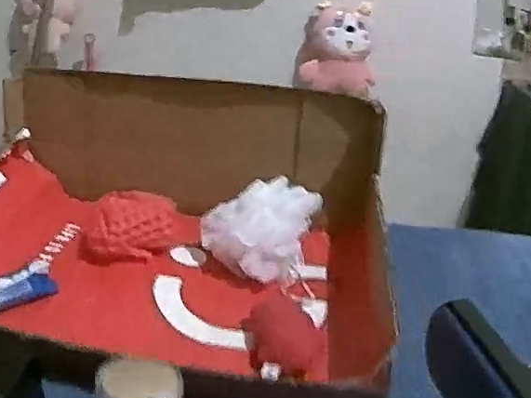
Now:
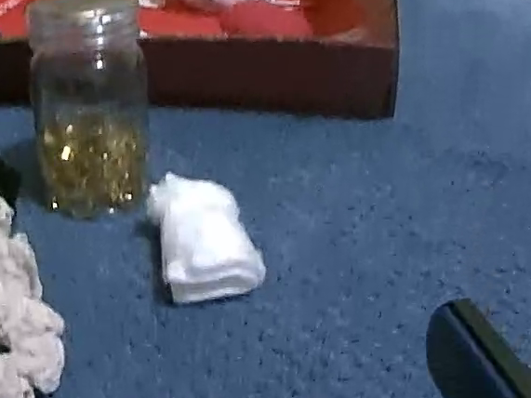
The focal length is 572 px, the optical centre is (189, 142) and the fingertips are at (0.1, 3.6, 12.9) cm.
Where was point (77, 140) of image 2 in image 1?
out of view
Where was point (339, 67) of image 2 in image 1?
out of view
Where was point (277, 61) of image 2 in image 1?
[289, 393]
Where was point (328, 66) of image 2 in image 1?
out of view
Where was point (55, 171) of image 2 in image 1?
out of view
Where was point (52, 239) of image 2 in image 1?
out of view
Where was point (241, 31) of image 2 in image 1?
[265, 348]
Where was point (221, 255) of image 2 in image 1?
out of view
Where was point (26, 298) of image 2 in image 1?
out of view
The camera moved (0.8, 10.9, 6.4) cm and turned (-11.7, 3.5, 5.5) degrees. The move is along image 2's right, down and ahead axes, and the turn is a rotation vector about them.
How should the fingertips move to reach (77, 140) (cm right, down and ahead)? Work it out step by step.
In image 1: out of view, so can't triangulate
Estimated depth ~ 19.9 cm
Right of the camera = (x - centre x) * depth / focal length = (77 - 189) * 19.9 / 572 = -3.9 cm
Down from the camera = (y - centre y) * depth / focal length = (140 - 142) * 19.9 / 572 = -0.1 cm
Offset = (right, down, depth) - fingertips = (-3.9, -0.1, 19.9) - (0.1, 3.6, 12.9) = (-4.0, -3.7, 7.0) cm
Between the fingers? no
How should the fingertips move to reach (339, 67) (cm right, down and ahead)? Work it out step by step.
In image 1: out of view, so can't triangulate
Estimated depth ~ 25.2 cm
Right of the camera ~ 6.8 cm
Down from the camera ~ -3.4 cm
Offset = (right, down, depth) - fingertips = (6.8, -3.4, 25.2) - (0.1, 3.6, 12.9) = (6.7, -7.0, 12.3) cm
Between the fingers? no
